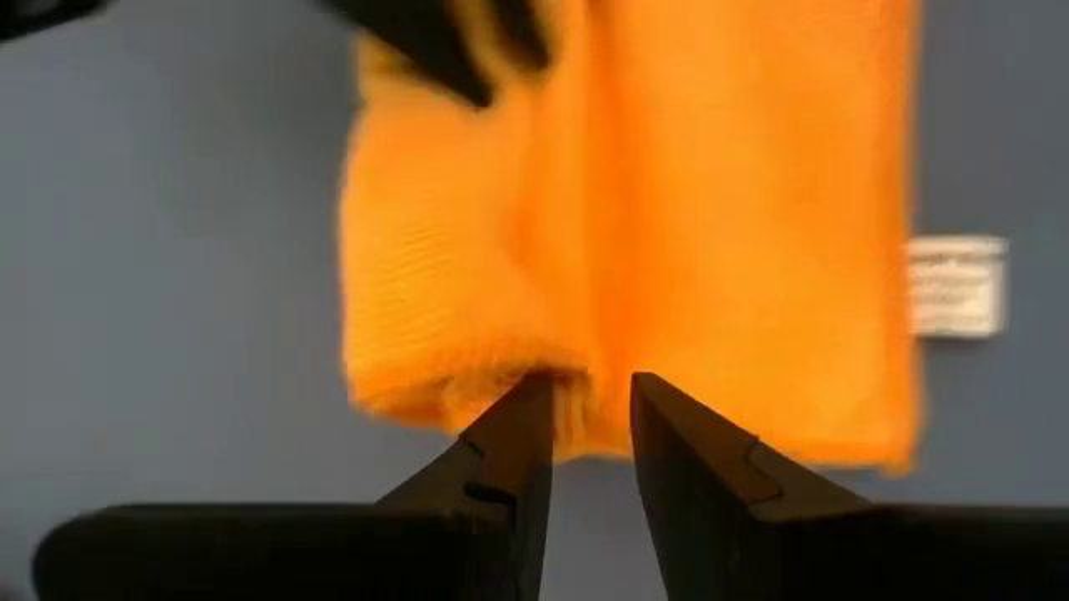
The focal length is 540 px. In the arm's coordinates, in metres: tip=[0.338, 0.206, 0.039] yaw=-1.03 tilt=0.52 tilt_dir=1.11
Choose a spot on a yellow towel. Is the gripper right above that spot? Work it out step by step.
Yellow towel: at (643, 222)
Going straight down, the gripper lands at: (612, 385)
Error right in the image ~ 0.007 m
Error up in the image ~ 0.043 m
Image right, in the arm's axes = (cos(yaw), sin(yaw)) = (cos(-1.03), sin(-1.03)) = (0.515, -0.857)
Image up, in the arm's axes = (-sin(yaw), cos(yaw)) = (0.857, 0.515)
Move = error right * image right + error up * image up = 0.007 * (0.515, -0.857) + 0.043 * (0.857, 0.515) = (0.040, 0.016) m
Goal = tip + move = (0.338, 0.206) + (0.040, 0.016) = (0.378, 0.222) m
Distance to move = sqrt(0.040**2 + 0.016**2) = 0.043 m
Lined up (within 0.02 m)? 0.043 >= 0.02, so no
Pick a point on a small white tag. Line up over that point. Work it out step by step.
Small white tag: at (956, 261)
Going straight down, the gripper lands at: (612, 385)
Error right in the image ~ 0.079 m
Error up in the image ~ 0.029 m
Image right, in the arm's axes = (cos(yaw), sin(yaw)) = (cos(-1.03), sin(-1.03)) = (0.515, -0.857)
Image up, in the arm's axes = (-sin(yaw), cos(yaw)) = (0.857, 0.515)
Move = error right * image right + error up * image up = 0.079 * (0.515, -0.857) + 0.029 * (0.857, 0.515) = (0.066, -0.053) m
Goal = tip + move = (0.338, 0.206) + (0.066, -0.053) = (0.404, 0.153) m
Distance to move = sqrt(0.066**2 + (-0.053)**2) = 0.085 m
Lined up before moving (within 0.02 m)? 0.085 >= 0.02, so no
